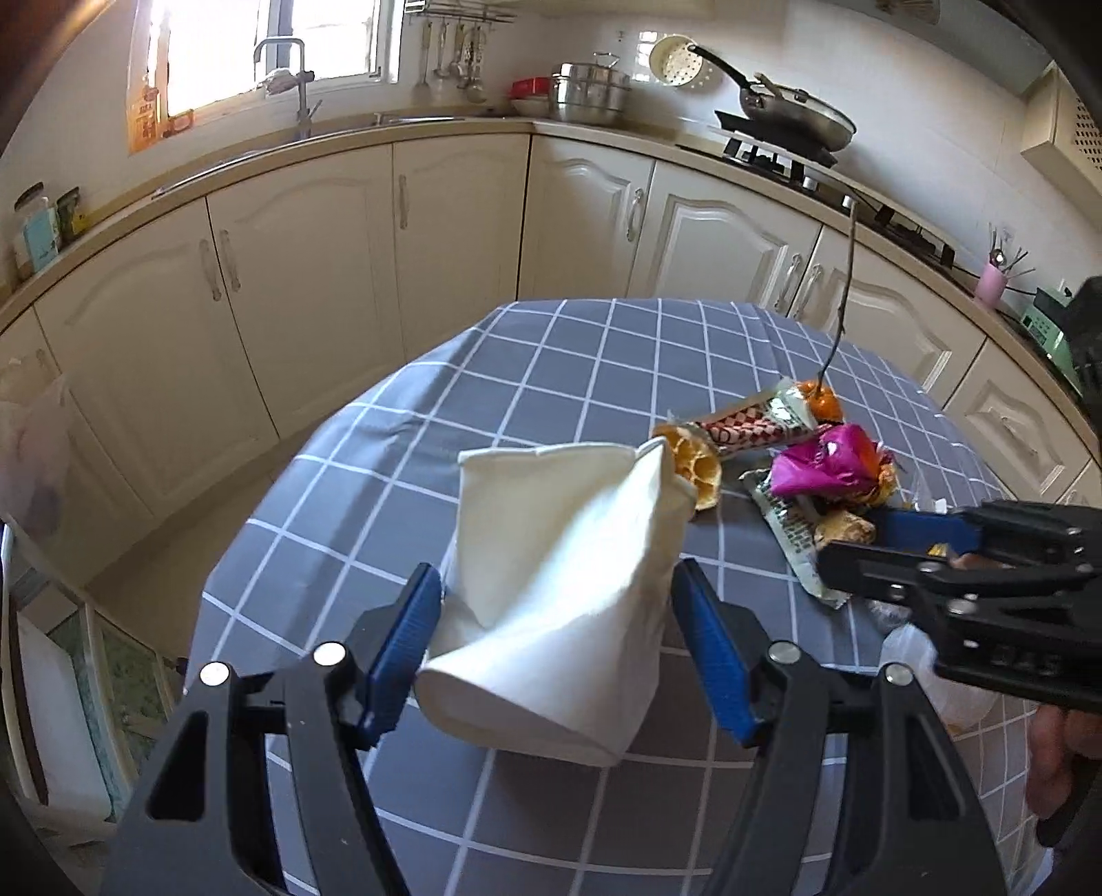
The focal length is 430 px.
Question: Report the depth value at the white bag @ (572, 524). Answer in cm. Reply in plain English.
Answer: The white bag @ (572, 524) sits 12.1 cm from the camera.

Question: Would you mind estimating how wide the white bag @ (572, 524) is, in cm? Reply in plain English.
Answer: The span of the white bag @ (572, 524) from edge to edge is 6.2 cm.

